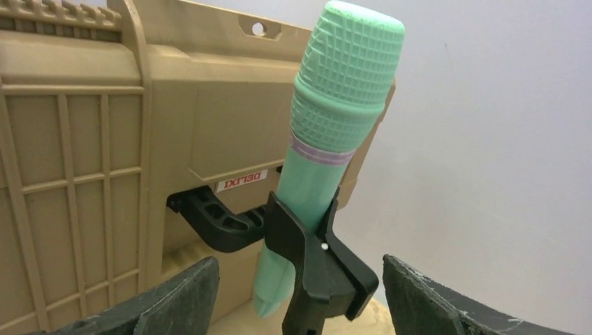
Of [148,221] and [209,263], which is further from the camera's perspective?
[148,221]

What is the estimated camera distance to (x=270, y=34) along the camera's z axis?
0.221 meters

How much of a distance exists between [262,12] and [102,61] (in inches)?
22.82

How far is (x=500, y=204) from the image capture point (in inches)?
17.27

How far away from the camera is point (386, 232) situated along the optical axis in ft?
1.935

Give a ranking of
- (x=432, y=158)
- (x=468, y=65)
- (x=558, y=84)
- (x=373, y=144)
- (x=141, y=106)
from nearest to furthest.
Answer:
(x=141, y=106) → (x=558, y=84) → (x=468, y=65) → (x=432, y=158) → (x=373, y=144)

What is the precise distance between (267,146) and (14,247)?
0.523ft

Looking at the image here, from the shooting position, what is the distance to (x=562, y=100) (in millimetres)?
357

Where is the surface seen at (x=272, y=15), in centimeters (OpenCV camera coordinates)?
(-6.0, -32.5, 62.8)

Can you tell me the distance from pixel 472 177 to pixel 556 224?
0.384ft

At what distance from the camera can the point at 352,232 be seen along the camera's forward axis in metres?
0.651

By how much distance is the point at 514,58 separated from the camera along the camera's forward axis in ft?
1.231

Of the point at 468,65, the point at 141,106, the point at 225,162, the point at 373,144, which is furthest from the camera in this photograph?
the point at 373,144

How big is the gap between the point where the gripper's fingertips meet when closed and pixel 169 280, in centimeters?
7.0

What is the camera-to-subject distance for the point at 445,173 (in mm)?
479

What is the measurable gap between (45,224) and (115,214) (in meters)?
0.033

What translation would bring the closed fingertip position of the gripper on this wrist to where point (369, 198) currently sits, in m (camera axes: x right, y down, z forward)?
(0.136, 0.027, 0.449)

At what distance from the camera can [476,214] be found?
466mm

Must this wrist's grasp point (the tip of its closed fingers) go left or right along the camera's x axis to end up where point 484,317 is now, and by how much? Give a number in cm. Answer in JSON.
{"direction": "right", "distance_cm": 4.3}

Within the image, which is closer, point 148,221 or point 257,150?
point 148,221

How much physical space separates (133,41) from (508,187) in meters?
0.474

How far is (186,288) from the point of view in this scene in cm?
10.1

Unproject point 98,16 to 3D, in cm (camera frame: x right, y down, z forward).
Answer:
(-9.5, -7.3, 14.0)

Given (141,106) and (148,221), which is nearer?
(141,106)

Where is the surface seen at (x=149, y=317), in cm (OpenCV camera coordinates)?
(-4.0, 3.8, 7.8)

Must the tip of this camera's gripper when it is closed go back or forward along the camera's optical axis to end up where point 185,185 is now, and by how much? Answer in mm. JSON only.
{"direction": "forward", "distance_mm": 53}

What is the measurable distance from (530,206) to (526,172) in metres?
0.051
